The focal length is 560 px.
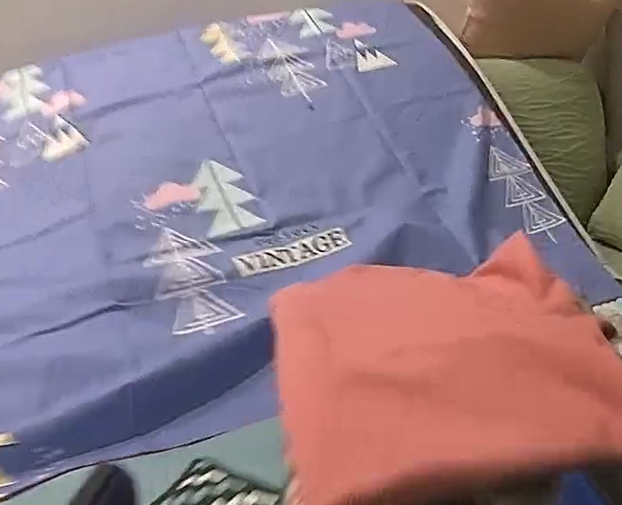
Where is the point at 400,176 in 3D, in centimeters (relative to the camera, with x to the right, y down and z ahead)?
(14.7, -12.9, 91.8)

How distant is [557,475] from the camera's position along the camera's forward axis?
227mm

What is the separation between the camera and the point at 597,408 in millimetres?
240

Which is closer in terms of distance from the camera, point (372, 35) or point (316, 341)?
point (316, 341)

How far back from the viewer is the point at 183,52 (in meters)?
1.025

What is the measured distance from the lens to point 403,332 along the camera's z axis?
0.313 m

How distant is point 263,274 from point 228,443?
0.317 metres

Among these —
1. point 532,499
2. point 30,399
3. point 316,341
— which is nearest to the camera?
point 532,499

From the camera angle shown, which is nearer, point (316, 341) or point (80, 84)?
point (316, 341)

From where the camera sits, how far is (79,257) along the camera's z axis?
2.394ft

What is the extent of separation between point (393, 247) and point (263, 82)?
42.8 centimetres

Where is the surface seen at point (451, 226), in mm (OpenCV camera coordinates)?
(218, -44, 856)

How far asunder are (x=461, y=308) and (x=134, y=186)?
0.636 meters

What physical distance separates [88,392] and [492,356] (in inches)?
17.85

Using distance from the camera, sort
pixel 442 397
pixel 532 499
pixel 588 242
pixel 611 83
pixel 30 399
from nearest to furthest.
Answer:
pixel 532 499, pixel 442 397, pixel 30 399, pixel 588 242, pixel 611 83

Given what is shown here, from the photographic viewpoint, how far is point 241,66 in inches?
40.11

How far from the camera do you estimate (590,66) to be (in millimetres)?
1250

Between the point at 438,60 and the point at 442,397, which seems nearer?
the point at 442,397

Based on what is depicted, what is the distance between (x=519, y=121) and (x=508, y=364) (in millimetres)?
955

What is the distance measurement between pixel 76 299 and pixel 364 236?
411 millimetres

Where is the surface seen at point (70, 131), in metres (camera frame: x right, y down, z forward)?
(-0.417, -0.219, 0.893)

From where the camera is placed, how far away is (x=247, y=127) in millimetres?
935

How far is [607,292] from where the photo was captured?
0.770m
